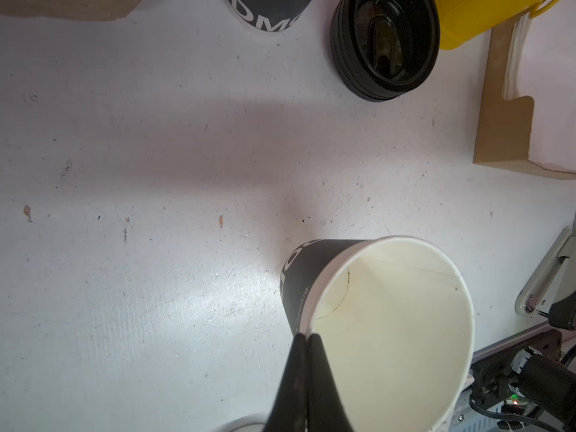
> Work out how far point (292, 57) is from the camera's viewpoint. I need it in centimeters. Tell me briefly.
Somewhere near 20.8 centimeters.
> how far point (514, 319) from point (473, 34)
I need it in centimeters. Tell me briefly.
~37.3 centimeters
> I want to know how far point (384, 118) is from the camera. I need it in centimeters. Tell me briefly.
Looks like 24.0 centimeters.
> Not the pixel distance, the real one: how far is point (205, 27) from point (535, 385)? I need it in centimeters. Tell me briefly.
Roughly 54.5 centimeters in a straight line.
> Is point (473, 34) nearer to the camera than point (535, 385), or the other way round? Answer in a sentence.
That would be point (473, 34).
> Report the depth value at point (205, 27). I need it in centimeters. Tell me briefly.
Around 18.8 centimeters.
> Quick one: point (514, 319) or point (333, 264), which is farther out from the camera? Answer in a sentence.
The more distant is point (514, 319).
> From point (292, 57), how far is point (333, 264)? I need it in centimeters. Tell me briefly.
18.2 centimeters
